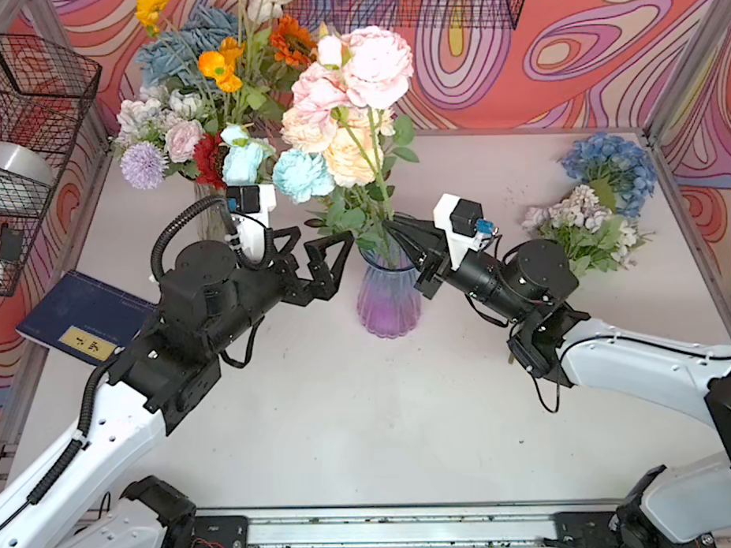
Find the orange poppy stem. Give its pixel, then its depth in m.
(218, 65), 0.723 m
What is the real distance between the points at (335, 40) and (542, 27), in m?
0.75
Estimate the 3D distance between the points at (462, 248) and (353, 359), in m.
0.34
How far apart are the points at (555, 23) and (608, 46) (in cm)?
13.2
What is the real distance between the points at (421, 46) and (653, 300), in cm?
62.4
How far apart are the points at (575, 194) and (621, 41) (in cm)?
34.9
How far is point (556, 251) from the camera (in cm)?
63.5
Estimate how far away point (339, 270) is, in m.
0.67
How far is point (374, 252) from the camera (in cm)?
82.9
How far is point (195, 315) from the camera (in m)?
0.54
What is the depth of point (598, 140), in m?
1.10
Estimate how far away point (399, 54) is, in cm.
51.6
